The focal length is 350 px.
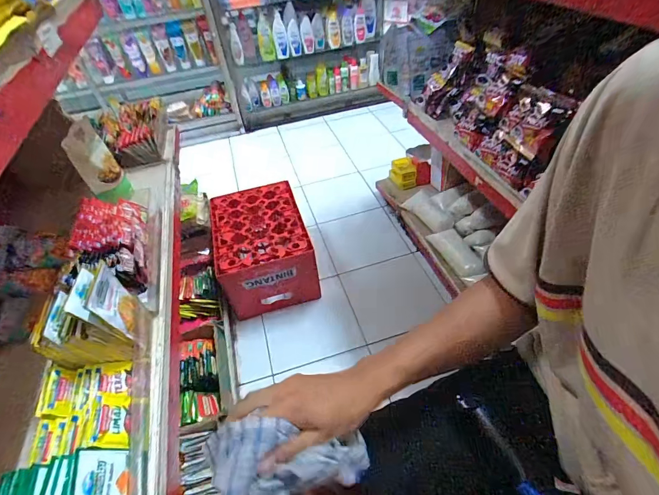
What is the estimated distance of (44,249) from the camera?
27.36 inches

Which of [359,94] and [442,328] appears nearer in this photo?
[442,328]

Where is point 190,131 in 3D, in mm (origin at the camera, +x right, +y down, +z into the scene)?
(-757, -632, 1880)

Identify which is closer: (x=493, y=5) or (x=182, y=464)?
(x=182, y=464)

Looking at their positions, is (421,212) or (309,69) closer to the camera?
(421,212)

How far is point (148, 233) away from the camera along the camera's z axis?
0.683 metres

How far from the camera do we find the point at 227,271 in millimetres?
1003

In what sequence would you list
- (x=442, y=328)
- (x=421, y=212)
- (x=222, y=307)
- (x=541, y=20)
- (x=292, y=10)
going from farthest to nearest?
(x=292, y=10), (x=421, y=212), (x=222, y=307), (x=541, y=20), (x=442, y=328)

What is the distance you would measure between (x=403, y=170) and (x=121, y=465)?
4.165ft

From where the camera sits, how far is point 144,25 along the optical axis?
1631 mm

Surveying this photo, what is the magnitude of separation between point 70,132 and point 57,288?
1.122 feet

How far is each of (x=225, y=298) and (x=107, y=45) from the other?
4.623ft

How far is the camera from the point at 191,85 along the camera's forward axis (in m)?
1.902

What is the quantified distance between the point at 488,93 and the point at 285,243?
67.7cm

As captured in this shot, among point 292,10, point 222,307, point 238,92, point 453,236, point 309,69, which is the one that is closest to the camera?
point 222,307

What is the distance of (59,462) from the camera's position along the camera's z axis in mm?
395

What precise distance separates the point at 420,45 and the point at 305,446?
105.3 centimetres

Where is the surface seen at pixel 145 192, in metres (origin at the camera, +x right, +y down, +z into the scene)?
(-0.409, -0.122, 0.769)

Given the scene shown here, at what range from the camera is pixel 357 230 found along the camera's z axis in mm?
1455

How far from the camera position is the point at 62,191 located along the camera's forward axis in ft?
2.384

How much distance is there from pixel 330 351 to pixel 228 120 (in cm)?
140.4

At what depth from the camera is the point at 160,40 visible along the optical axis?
5.544 feet

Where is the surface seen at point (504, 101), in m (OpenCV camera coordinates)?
(0.393, -0.328, 0.775)
